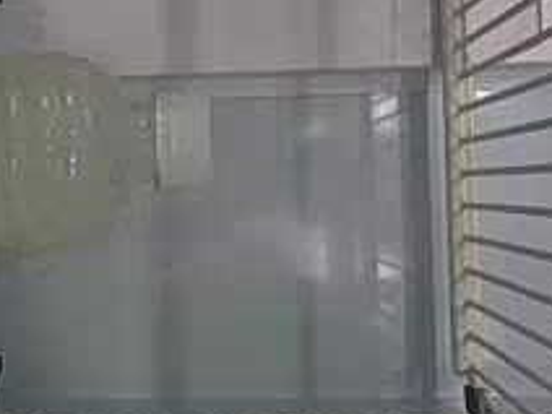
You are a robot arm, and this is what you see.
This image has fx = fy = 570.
Estimate how far pixel (527, 55) lies from pixel (509, 246) in the physical scene. Roughly is fine.
Answer:
12 cm.
Estimate how far pixel (134, 27) lies from pixel (485, 360) in the physical scene. Roughly is fine.
Answer:
26 cm.
Estimate how far pixel (423, 79) lies from pixel (259, 368) in the physical scene. Roughly is fine.
Answer:
19 cm.
